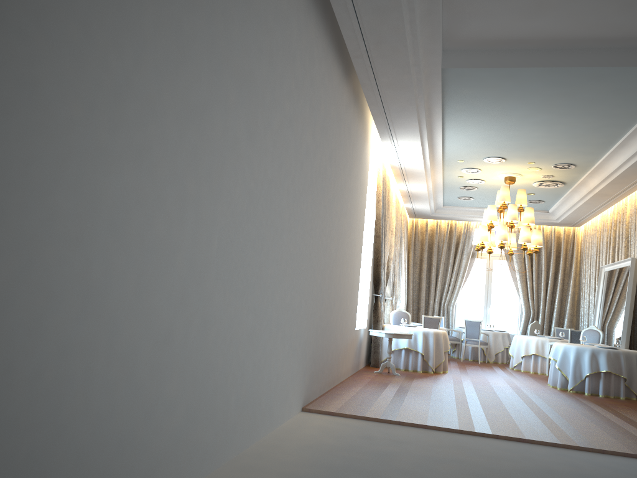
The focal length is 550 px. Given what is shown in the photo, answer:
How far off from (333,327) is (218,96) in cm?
474

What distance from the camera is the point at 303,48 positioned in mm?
5285

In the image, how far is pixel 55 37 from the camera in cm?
206

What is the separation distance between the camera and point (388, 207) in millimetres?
11878

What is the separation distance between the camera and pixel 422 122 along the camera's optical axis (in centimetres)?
866

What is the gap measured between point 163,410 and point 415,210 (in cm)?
1340

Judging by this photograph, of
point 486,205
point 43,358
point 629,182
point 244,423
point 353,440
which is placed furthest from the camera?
point 486,205

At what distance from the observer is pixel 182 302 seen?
3.19m

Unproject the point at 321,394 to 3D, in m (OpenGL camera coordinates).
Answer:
(0.04, -2.01, -7.12)

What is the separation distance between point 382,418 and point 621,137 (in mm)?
6399

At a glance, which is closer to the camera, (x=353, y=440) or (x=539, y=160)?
(x=353, y=440)

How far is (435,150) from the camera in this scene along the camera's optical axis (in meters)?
10.6

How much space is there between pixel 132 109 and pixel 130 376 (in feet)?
4.21

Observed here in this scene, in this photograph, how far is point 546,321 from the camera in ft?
52.5

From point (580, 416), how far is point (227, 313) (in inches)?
223

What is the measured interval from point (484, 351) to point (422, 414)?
355 inches

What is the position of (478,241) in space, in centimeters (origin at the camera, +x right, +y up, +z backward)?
(344, -6, -1189)

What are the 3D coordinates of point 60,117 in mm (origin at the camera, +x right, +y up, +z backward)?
(-987, 463, -2112)

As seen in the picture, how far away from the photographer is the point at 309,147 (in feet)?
18.8

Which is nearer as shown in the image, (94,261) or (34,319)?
(34,319)

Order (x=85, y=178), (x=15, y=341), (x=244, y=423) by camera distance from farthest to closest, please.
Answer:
(x=244, y=423) → (x=85, y=178) → (x=15, y=341)

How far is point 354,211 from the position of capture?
28.6 ft

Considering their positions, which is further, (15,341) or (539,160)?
(539,160)
